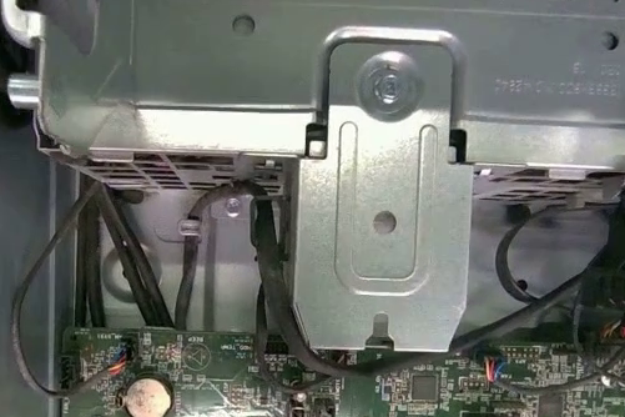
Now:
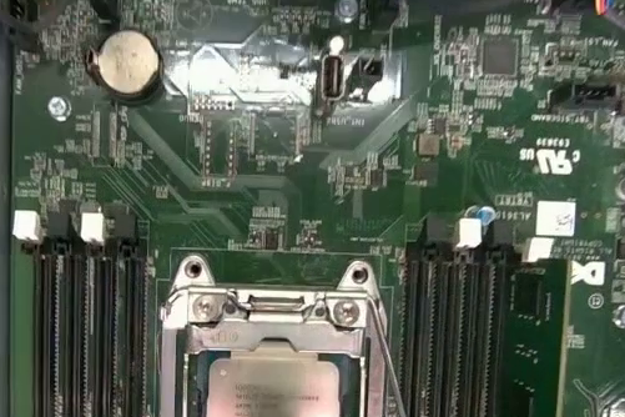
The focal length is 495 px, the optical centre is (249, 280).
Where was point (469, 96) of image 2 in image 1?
[402, 415]
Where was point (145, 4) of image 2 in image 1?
[160, 350]
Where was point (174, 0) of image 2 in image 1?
[181, 347]
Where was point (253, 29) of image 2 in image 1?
[240, 368]
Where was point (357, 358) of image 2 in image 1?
out of view
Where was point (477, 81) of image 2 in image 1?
[407, 405]
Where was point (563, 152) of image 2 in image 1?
out of view
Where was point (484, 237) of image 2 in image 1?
out of view
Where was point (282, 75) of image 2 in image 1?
[262, 401]
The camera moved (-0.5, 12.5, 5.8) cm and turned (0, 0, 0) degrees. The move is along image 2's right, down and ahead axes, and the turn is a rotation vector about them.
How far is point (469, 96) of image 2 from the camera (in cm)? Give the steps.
Same point in image 1: (402, 415)
Lens distortion: small
Corrected for the turn = (402, 415) rotated by (0, 0, 0) degrees = (402, 415)
Shift in y = 415 − 96 = 319 px
Pixels from centre = 415 − 280 = 135 px
Depth = (focal length × move down − pixels from centre × move ahead) ÷ shift = (495 × 12.5 − 135 × 5.8) ÷ 319 = (6187.5 − 783) ÷ 319 = 5404.5 ÷ 319 = 16.9 cm
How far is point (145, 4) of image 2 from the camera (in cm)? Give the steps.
Same point in image 1: (160, 350)
Lens distortion: small
Corrected for the turn = (160, 350) rotated by (0, 0, 0) degrees = (160, 350)
Shift in y = 350 − 4 = 346 px
Pixels from centre = 350 − 280 = 70 px
Depth = (focal length × move down − pixels from centre × move ahead) ÷ shift = (495 × 12.5 − 70 × 5.8) ÷ 346 = (6187.5 − 406) ÷ 346 = 5781.5 ÷ 346 = 16.7 cm
